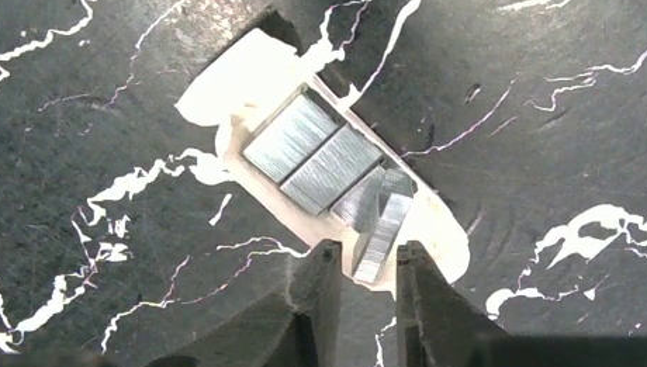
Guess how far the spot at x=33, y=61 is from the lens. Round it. Approximately 15 cm
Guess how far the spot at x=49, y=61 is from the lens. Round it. Approximately 15 cm
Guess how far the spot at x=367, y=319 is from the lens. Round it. Approximately 19 cm
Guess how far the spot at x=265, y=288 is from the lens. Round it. Approximately 18 cm
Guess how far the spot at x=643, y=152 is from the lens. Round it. Approximately 16 cm
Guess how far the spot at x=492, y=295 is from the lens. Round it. Approximately 18 cm
